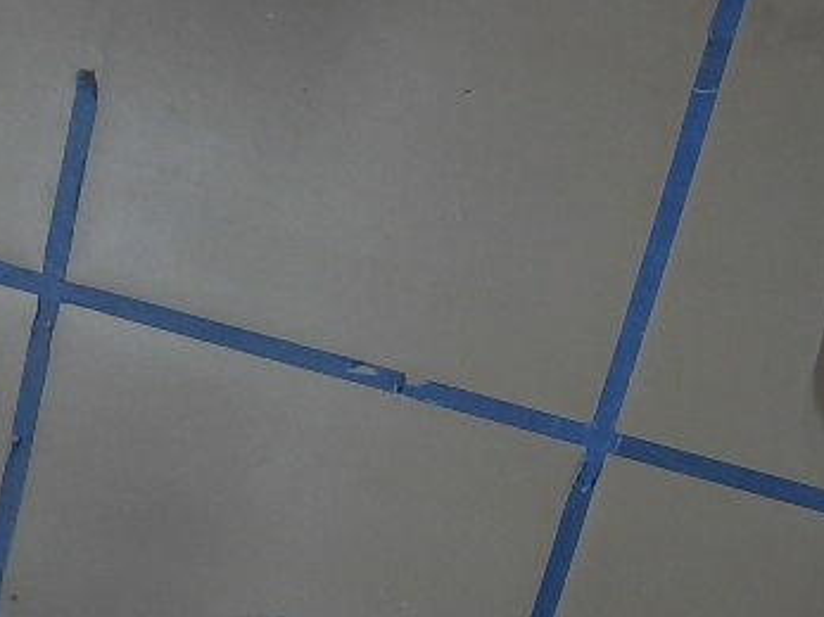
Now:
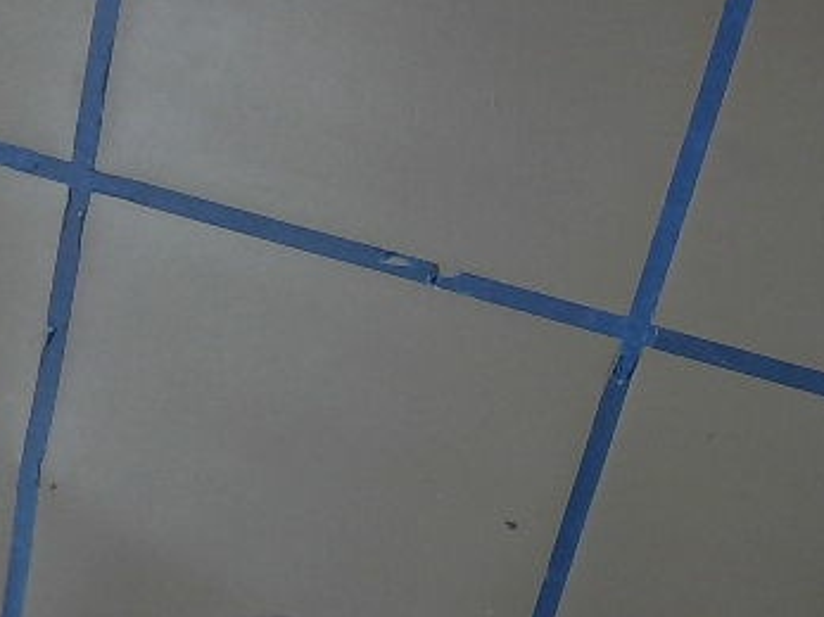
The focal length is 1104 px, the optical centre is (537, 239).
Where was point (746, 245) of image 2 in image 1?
[706, 355]
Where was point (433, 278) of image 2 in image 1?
[400, 387]
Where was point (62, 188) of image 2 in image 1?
[32, 298]
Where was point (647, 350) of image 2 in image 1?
[610, 457]
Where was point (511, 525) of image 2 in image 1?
out of view
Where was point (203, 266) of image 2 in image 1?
[170, 376]
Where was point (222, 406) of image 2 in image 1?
[186, 515]
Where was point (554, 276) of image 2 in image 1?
[519, 385]
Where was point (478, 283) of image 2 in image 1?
[444, 392]
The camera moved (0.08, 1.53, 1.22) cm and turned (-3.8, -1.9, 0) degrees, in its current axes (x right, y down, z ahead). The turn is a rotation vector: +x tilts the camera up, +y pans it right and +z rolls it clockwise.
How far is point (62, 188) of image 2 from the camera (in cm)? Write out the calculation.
In image 1: (32, 298)
Lens distortion: small
Corrected for the turn = (32, 298) rotated by (3.8, 1.9, 0) degrees = (76, 224)
Shift in y = 224 - 188 = 36 px
Pixels from centre = 224 - 239 = -15 px
Depth = (focal length * move down - pixels from centre * move ahead) / shift = (1104 * 1.53 - (-15) * 1.22) / 36 = (1689.12 - (-18.3)) / 36 = 1707.42 / 36 = 47.4 cm
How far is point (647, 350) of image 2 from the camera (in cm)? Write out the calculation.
In image 1: (610, 457)
Lens distortion: small
Corrected for the turn = (610, 457) rotated by (3.8, 1.9, 0) degrees = (646, 382)
Shift in y = 382 - 350 = 32 px
Pixels from centre = 382 - 239 = 143 px
Depth = (focal length * move down - pixels from centre * move ahead) / shift = (1104 * 1.53 - 143 * 1.22) / 32 = (1689.12 - 174.46) / 32 = 1514.66 / 32 = 47.3 cm
